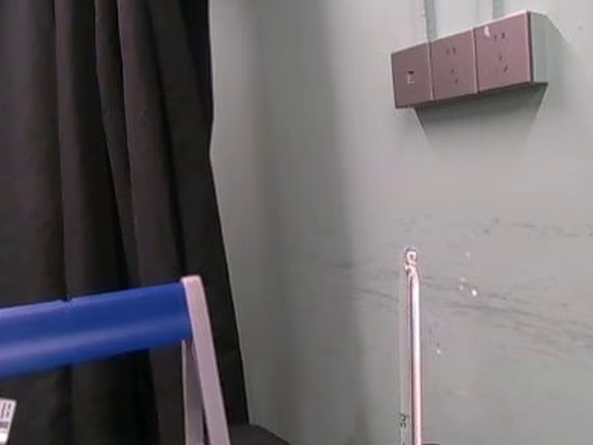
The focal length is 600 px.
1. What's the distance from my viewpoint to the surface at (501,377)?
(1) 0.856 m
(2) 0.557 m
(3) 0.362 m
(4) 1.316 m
1
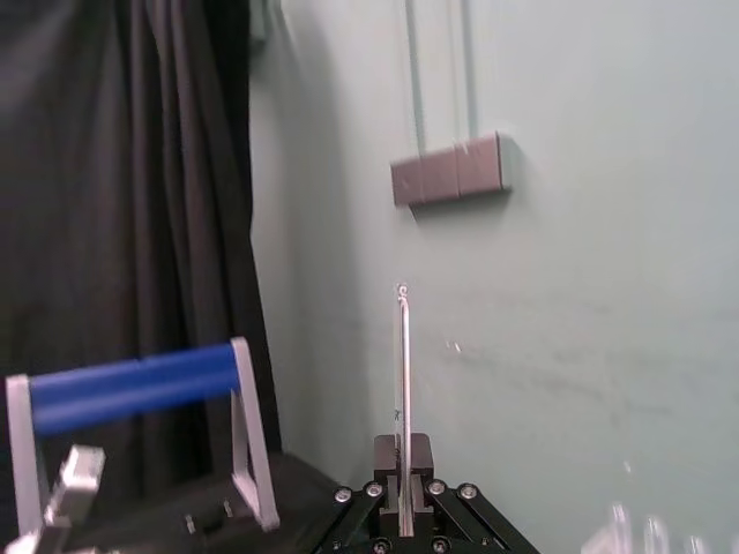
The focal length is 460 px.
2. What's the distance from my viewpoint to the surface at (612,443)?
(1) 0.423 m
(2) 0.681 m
2
